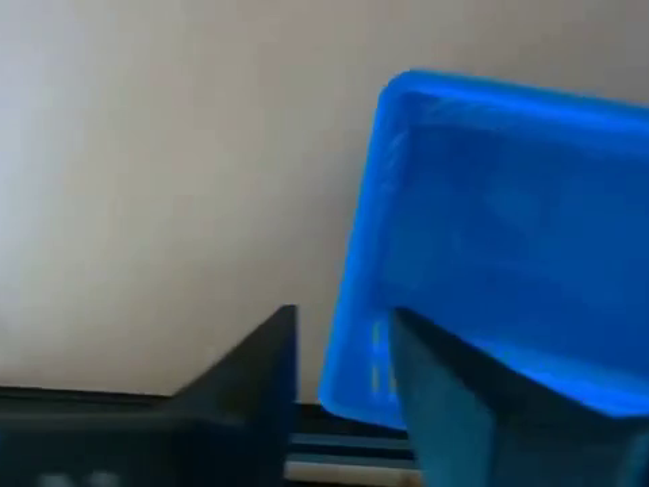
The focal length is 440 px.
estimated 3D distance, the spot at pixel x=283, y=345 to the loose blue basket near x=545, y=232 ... 184 mm.
